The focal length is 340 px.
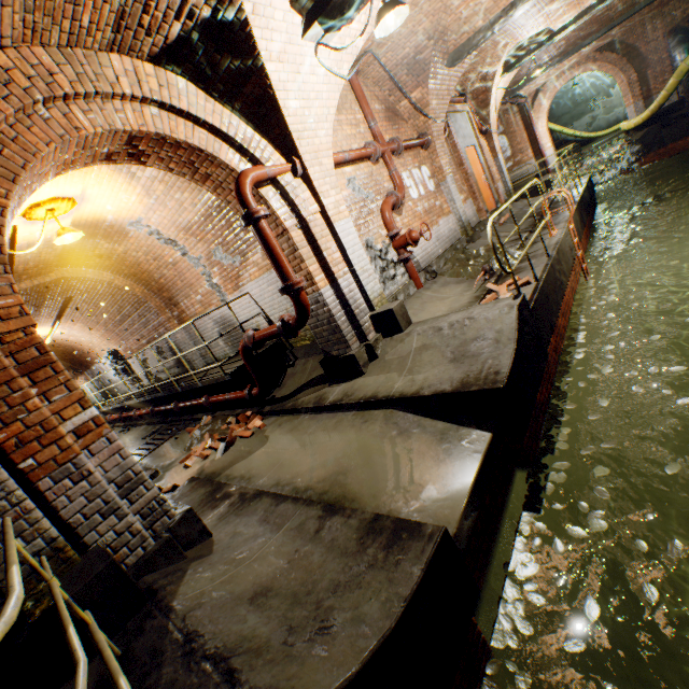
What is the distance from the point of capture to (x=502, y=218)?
10438 millimetres

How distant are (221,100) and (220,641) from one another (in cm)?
552

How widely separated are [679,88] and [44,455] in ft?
81.5

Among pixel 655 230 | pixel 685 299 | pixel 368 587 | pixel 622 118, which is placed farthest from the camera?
pixel 622 118

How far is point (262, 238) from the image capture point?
445 centimetres

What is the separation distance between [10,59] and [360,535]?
192 inches

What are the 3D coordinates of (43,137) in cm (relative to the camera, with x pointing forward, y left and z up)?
(313, 274, 189)

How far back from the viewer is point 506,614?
2703mm

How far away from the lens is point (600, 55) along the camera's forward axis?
1620cm

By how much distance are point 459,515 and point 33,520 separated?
3.22 m

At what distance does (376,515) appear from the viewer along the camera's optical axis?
107 inches

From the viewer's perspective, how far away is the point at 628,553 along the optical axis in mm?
5438

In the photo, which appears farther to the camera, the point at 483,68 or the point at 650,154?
the point at 650,154

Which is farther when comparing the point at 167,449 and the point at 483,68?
the point at 483,68

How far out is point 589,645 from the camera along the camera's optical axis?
4586mm

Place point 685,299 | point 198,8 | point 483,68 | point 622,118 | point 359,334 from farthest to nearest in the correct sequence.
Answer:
point 622,118 → point 685,299 → point 483,68 → point 359,334 → point 198,8

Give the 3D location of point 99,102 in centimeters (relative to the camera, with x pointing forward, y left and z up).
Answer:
(351, 249, 246)

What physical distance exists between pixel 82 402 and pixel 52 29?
11.1 ft

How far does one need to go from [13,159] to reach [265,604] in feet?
13.4

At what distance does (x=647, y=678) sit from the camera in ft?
14.1

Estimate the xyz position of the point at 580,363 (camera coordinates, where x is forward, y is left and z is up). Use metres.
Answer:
(6.46, -4.43, -0.35)

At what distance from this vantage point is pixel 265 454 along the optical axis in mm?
5039

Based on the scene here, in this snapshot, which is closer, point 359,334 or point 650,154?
point 359,334
